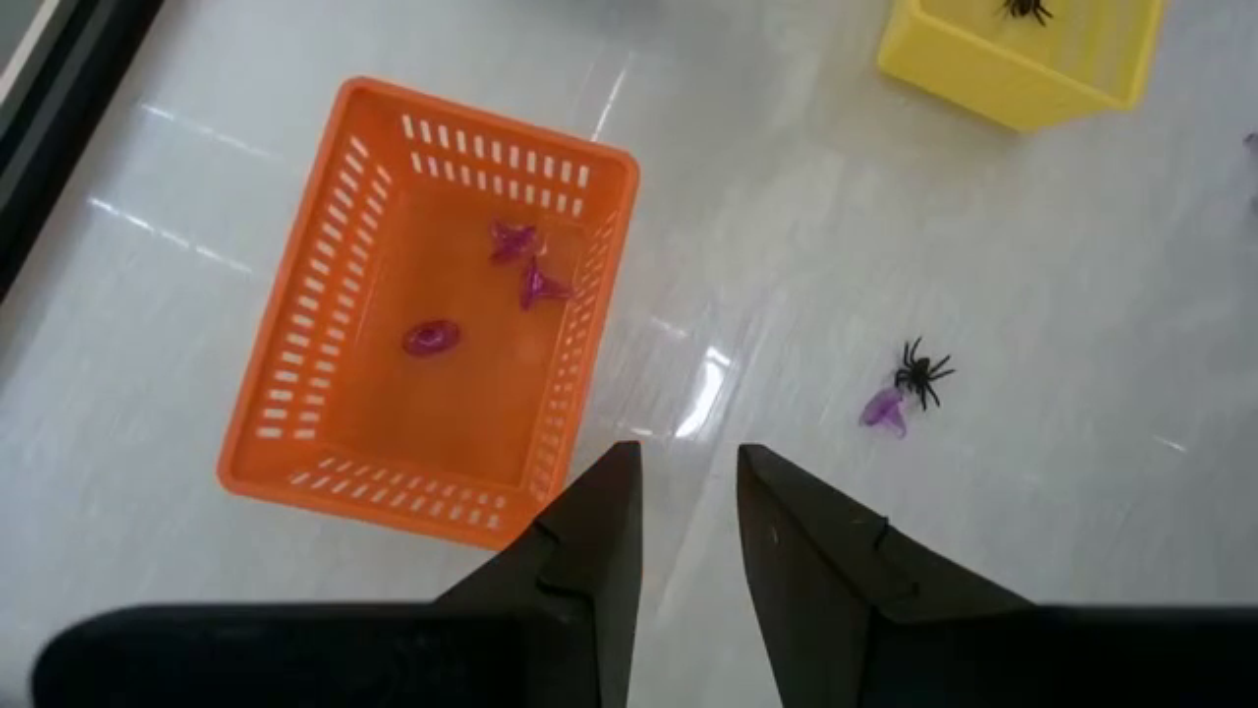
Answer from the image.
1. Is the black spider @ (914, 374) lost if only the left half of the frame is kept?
yes
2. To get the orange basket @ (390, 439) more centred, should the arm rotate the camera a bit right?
no
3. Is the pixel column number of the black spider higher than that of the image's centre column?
yes
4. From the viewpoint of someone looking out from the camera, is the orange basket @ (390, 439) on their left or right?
left
